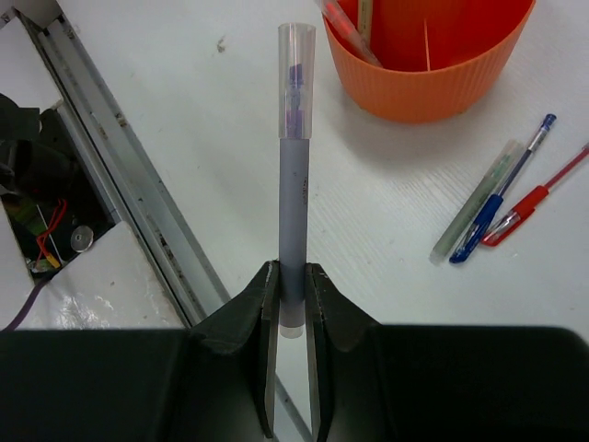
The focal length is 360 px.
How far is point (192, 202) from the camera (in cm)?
37.2
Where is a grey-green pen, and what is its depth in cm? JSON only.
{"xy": [463, 217], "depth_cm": 29.4}
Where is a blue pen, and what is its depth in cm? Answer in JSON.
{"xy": [502, 189], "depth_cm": 29.4}
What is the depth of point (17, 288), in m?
0.405
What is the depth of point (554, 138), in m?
0.296
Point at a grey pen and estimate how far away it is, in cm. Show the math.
Position in the image: (294, 166)
Endpoints: (296, 23), (296, 337)
Apparent span = 337 - 23 = 314 px
Actual span ≈ 11.7 cm
Depth = focal length × actual span / apparent span = 360 × 11.7 / 314 = 13.4 cm
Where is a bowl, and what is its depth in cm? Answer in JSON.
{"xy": [432, 75], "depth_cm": 23.8}
